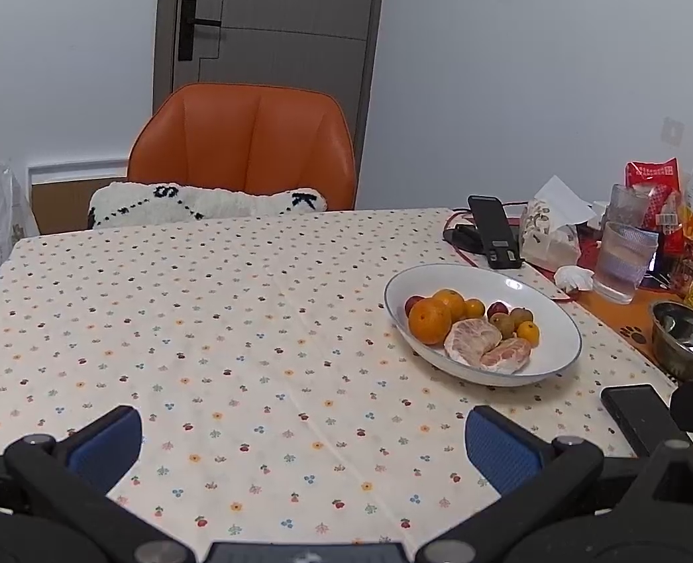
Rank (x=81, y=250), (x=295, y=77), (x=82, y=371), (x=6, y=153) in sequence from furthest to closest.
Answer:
(x=295, y=77) → (x=6, y=153) → (x=81, y=250) → (x=82, y=371)

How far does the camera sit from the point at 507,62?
1.308m

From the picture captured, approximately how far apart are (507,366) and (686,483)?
1.227 ft

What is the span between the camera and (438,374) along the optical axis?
446mm

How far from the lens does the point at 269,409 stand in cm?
37.7

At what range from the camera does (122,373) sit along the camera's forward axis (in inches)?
15.07

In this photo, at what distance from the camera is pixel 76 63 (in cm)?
146.6

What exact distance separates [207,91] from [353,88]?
111.8 centimetres

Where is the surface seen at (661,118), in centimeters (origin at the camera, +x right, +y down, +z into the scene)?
(71.4, -36.4, 90.0)

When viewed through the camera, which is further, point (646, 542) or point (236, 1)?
point (236, 1)

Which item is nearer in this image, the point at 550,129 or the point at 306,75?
the point at 550,129

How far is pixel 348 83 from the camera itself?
197.2 centimetres

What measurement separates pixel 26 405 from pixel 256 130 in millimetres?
823

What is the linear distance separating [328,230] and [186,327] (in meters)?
0.321

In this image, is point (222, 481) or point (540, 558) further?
point (222, 481)

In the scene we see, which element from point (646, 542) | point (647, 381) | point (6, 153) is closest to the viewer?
point (646, 542)

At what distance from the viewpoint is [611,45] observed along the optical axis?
0.977 meters

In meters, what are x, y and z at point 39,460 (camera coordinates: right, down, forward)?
(-0.058, 0.034, 0.076)

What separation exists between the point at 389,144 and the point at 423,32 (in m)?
0.483

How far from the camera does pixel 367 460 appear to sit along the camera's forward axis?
0.343m

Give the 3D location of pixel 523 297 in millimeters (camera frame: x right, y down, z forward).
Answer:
(206, 18, 547)

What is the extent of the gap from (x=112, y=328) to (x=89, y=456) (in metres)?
0.374

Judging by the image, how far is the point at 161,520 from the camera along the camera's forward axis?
0.873ft
